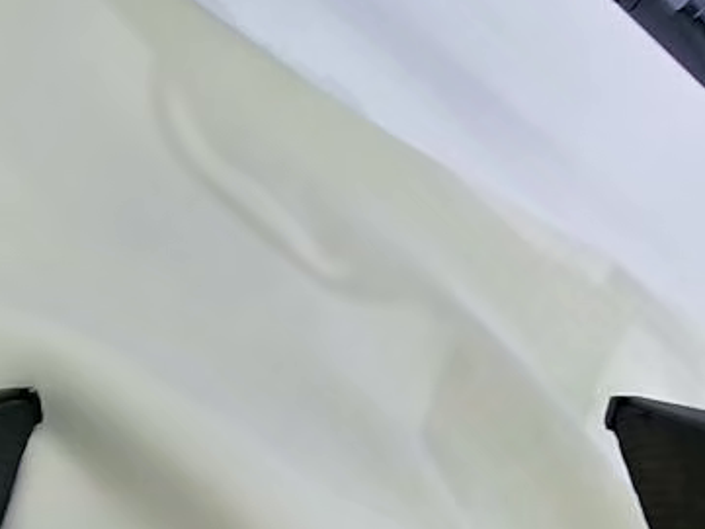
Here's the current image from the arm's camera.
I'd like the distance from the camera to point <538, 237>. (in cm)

26.7 cm

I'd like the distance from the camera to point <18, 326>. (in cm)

9.9 cm

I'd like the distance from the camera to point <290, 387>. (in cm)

12.8 cm

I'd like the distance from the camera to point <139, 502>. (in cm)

9.1 cm

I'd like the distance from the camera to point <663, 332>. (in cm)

28.8 cm

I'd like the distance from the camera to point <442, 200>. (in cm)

23.6 cm

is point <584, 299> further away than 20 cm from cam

Yes

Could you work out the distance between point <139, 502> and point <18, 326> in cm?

3.7 cm

